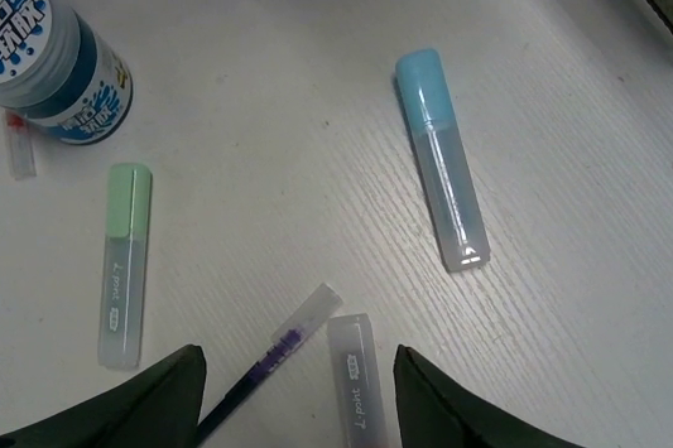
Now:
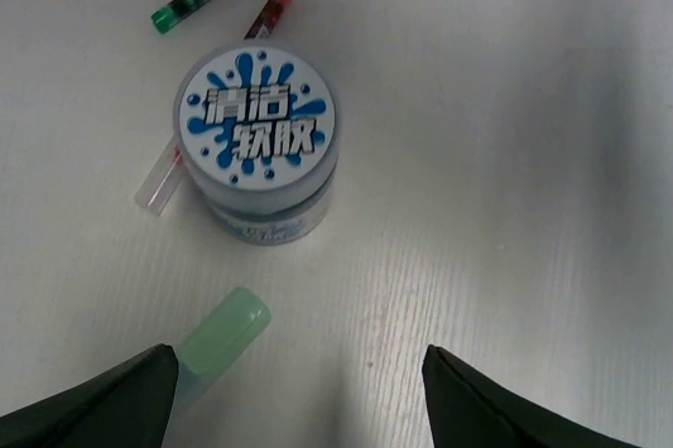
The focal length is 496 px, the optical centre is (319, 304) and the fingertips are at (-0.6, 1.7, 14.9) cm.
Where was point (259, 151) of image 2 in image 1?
[14, 44]
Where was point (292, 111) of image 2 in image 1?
[14, 4]
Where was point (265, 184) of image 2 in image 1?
[33, 59]
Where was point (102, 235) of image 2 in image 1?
[13, 216]
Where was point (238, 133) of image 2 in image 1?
out of view
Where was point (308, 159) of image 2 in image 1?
[45, 21]
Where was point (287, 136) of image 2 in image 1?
[23, 21]
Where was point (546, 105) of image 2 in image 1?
out of view
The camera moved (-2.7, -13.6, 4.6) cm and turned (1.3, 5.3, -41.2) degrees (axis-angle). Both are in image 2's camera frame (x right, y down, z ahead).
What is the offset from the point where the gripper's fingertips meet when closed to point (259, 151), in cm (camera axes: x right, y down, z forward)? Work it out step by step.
Same point in image 1: (14, 44)
Lens distortion: small
Without the rotation = (14, 44) rotated by (-1.3, -5.3, 41.2) degrees = (213, -108)
Shift in y = -108 − 151 = -259 px
Pixels from centre = -108 − 304 = -412 px
Depth = (focal length × move down − pixels from centre × move ahead) ÷ shift = (496 × (-13.6) − (-412) × 4.6) ÷ (-259) = (-6745.6 − (-1895.2)) ÷ (-259) = -4850.4 ÷ (-259) = 18.7 cm
Right of the camera = (x − centre x) × depth ÷ focal length = (259 − 319) × 18.7 ÷ 496 = -2.3 cm
Down from the camera = (y − centre y) × depth ÷ focal length = (151 − 304) × 18.7 ÷ 496 = -5.8 cm
Offset = (right, down, depth) − fingertips = (-2.3, -5.8, 18.7) − (-0.6, 1.7, 14.9) = (-1.7, -7.5, 3.8) cm
Is that point where the fingertips would close? no
